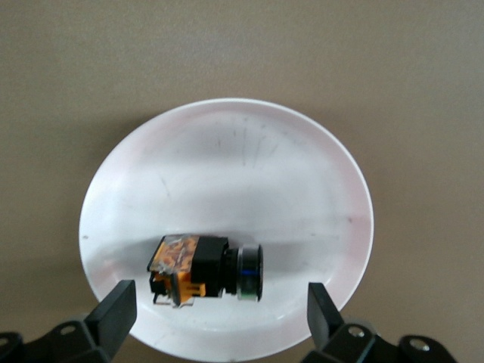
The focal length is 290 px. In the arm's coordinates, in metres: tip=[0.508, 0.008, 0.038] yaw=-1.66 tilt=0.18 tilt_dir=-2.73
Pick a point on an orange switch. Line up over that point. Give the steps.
Orange switch: pixel (206, 268)
Spot straight below the gripper: (224, 279)
Offset right in the picture ≈ -0.010 m
Offset up in the picture ≈ 0.009 m
Picture right, in the arm's axes = (cos(yaw), sin(yaw)) = (cos(-1.66), sin(-1.66)) = (-0.089, -0.996)
Picture up, in the arm's axes = (-sin(yaw), cos(yaw)) = (0.996, -0.089)
Move = offset right × picture right + offset up × picture up = -0.010 × (-0.089, -0.996) + 0.009 × (0.996, -0.089) = (0.010, 0.009) m
Target = tip + move = (0.508, 0.008) + (0.010, 0.009) = (0.518, 0.017) m
Distance to move = √(0.010² + 0.009²) = 0.013 m
Lined up to begin with (within 0.02 m)? 0.013 < 0.02, so yes
